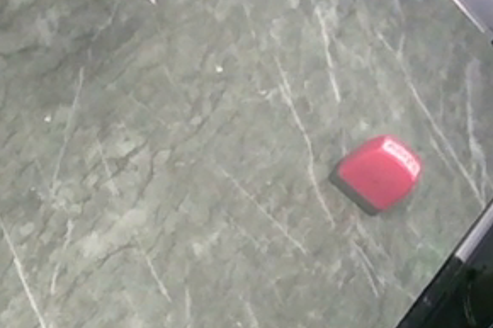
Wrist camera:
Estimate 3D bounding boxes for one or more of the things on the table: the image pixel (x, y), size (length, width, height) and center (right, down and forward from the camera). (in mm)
1. red plastic object: [381, 172], [45, 21, 52], [84, 10, 510] mm

